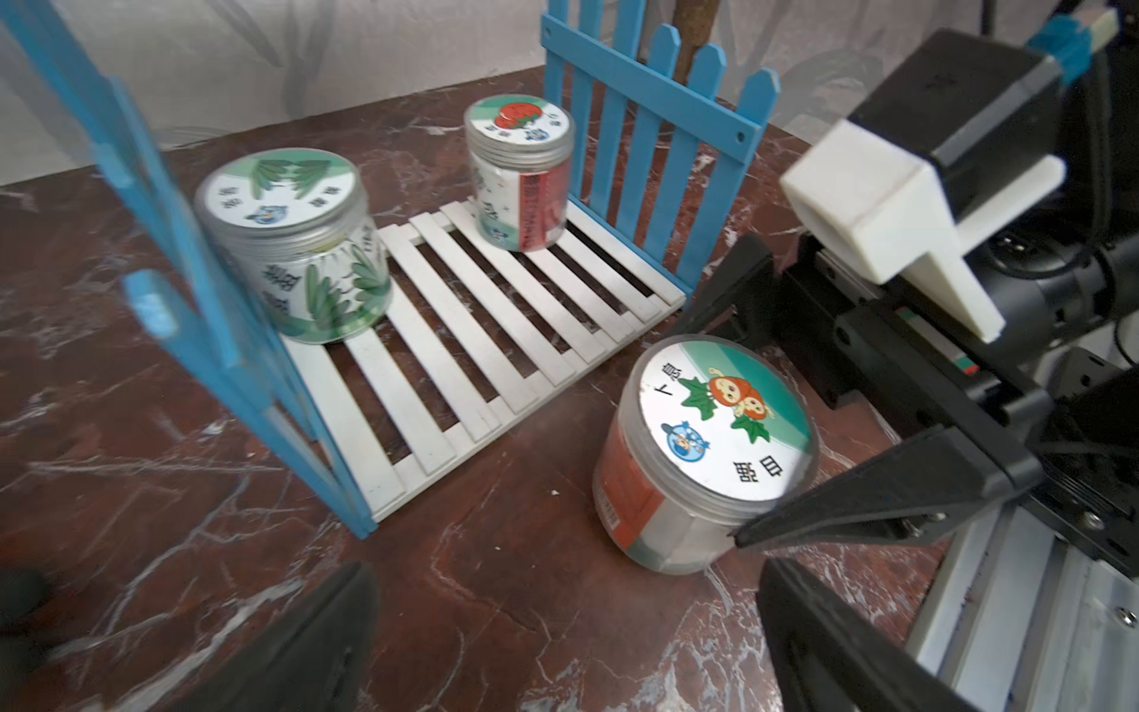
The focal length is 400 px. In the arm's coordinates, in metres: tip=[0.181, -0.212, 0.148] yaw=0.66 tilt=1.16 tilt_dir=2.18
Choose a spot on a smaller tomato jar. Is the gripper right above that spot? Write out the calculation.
Smaller tomato jar: at (519, 132)
Going straight down, the gripper lands at: (537, 647)
Offset right in the picture ≈ -0.030 m
Offset up in the picture ≈ 0.283 m
Picture right, in the arm's axes = (cos(yaw), sin(yaw)) = (cos(0.66), sin(0.66)) = (0.790, 0.613)
Picture up, in the arm's axes = (-sin(yaw), cos(yaw)) = (-0.613, 0.790)
Move = offset right × picture right + offset up × picture up = -0.030 × (0.790, 0.613) + 0.283 × (-0.613, 0.790) = (-0.197, 0.205) m
Target = tip + move = (0.181, -0.212) + (-0.197, 0.205) = (-0.016, -0.007) m
Distance to move = √((-0.197)² + 0.205²) = 0.284 m
Lined up (within 0.02 m)? 0.284 ≥ 0.02, so no
